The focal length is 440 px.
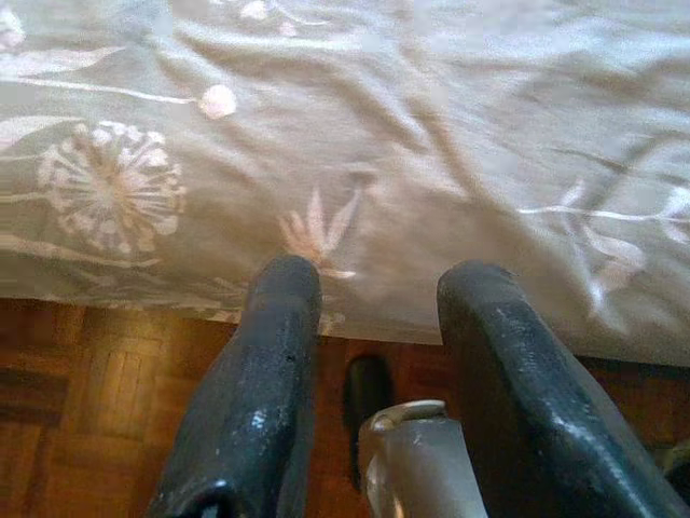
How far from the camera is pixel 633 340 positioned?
0.282 m

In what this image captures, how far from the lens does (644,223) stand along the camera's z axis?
258mm

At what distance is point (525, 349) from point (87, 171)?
0.877 ft

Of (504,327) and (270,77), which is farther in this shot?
(270,77)

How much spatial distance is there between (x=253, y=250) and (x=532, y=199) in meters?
0.168

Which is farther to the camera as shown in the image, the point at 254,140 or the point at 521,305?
the point at 254,140

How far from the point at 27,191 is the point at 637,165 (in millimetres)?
364

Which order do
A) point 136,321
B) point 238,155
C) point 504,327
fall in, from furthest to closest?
point 136,321
point 238,155
point 504,327

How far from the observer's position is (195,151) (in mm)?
253

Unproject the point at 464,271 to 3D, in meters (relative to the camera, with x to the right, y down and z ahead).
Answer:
(0.026, 0.003, 0.096)

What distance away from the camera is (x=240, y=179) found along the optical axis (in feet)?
0.834

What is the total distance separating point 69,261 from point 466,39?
286mm

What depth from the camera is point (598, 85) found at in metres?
0.261

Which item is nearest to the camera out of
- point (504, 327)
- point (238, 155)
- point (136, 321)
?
point (504, 327)

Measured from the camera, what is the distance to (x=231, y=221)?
0.850 ft

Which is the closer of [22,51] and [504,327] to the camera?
[504,327]

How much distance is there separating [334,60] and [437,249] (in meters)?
0.127

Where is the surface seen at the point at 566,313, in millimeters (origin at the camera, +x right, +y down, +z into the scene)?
(141, 34, 274)

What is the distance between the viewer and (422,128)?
25.5 cm

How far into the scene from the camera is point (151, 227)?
0.861 ft

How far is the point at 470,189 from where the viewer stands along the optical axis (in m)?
0.253

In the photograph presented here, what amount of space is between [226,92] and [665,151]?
265 mm

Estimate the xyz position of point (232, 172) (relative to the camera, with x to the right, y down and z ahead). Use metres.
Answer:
(-0.065, -0.050, 0.254)
